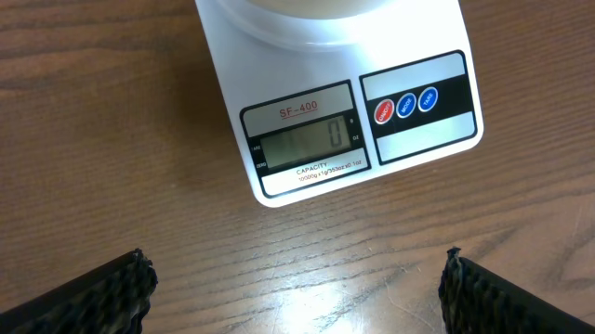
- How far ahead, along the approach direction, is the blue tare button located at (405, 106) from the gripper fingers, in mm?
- Around 111 millimeters forward.
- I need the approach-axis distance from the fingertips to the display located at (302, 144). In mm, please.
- 97 millimeters ahead.
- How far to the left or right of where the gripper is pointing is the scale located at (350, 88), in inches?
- 1.2 inches right, roughly.
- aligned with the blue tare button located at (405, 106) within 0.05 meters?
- no
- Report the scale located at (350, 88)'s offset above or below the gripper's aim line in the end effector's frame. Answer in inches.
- Go 1.4 inches up.
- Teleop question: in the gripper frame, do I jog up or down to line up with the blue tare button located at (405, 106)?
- You'd move up.
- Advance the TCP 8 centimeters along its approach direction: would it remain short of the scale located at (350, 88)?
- yes
